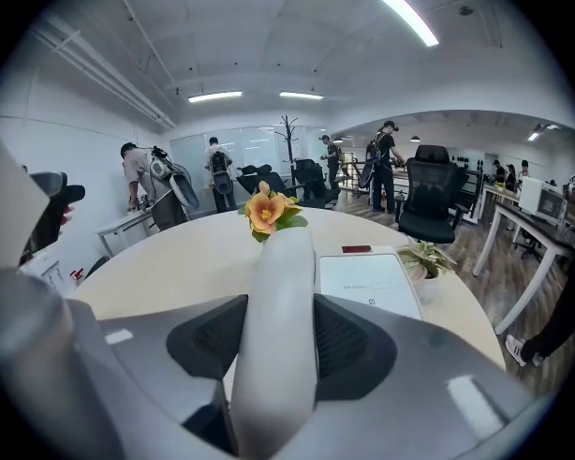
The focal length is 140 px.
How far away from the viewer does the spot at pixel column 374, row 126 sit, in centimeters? Somewhere near 333.0 centimeters.
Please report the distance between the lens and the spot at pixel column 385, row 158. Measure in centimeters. About 203.4 centimeters.
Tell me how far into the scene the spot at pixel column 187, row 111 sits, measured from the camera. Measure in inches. Somewhere near 109.6 inches.
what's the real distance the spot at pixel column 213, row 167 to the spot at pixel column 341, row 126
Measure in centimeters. I get 428.9 centimeters.
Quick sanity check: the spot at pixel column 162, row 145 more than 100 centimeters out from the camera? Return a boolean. true
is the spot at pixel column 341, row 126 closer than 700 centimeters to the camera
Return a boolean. true
